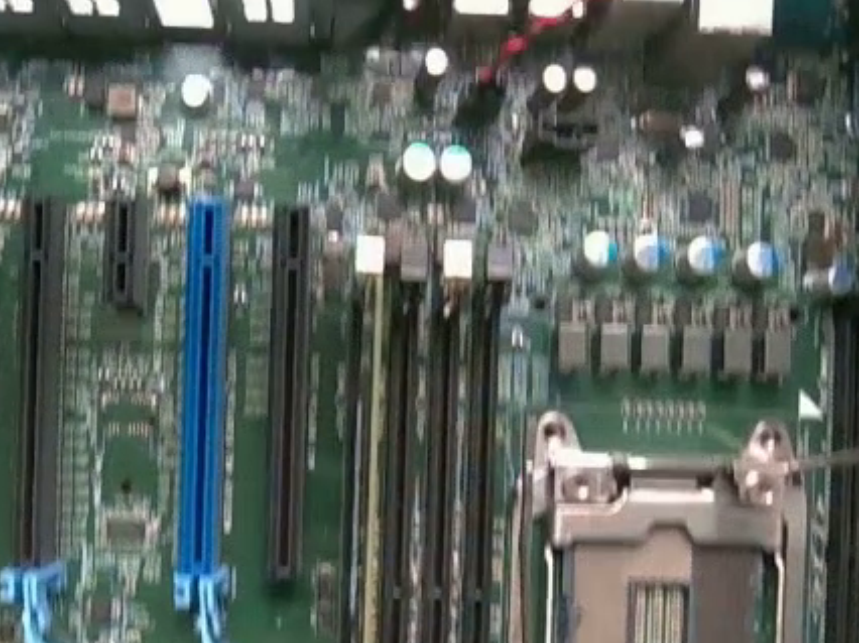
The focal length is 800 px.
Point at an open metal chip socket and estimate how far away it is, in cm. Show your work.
Pixel: (666, 605)
Opposite edges: (552, 609), (804, 607)
Apparent span = √((804 - 552)² + (609 - 607)²) = 252 px
Actual span ≈ 6.6 cm
Distance from the camera = focal length × actual span / apparent span = 800 × 6.6 / 252 = 21.0 cm
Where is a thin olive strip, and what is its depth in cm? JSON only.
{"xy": [376, 446], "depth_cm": 19.9}
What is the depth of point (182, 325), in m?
0.200
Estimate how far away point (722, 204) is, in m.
0.203
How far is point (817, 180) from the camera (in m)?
0.204
